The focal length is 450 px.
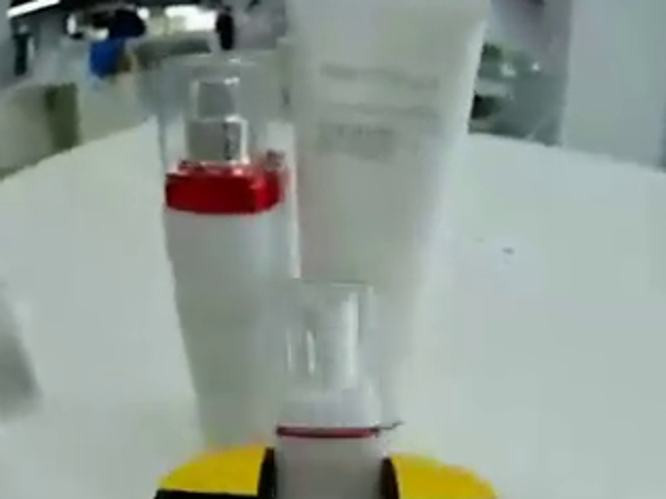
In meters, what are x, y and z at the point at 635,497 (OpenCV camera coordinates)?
(0.146, 0.120, 0.154)

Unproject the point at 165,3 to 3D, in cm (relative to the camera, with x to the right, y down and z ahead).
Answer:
(-180.4, -265.3, 404.6)

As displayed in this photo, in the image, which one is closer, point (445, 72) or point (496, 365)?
point (445, 72)

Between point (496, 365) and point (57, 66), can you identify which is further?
point (57, 66)

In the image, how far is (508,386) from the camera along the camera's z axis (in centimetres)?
23.4

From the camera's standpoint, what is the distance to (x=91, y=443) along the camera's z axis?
0.181 m

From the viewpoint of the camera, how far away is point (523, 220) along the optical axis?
46.8 centimetres

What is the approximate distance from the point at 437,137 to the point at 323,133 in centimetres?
3.1

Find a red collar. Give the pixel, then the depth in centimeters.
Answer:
(224,190), 12.9 centimeters

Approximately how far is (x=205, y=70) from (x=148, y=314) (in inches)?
7.88

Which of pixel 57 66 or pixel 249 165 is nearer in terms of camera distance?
pixel 249 165

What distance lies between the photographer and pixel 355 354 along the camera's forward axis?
0.363 ft

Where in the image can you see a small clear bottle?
(7, 346)

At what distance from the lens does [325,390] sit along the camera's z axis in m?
0.107

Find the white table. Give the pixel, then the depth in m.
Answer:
[645,417], 0.200 m

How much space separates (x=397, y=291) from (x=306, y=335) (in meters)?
0.040

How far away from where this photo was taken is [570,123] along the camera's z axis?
2336 mm

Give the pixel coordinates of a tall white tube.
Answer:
[382, 133]

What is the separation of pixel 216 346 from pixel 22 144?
3564 mm

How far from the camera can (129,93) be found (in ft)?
7.528

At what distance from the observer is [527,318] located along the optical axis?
295mm
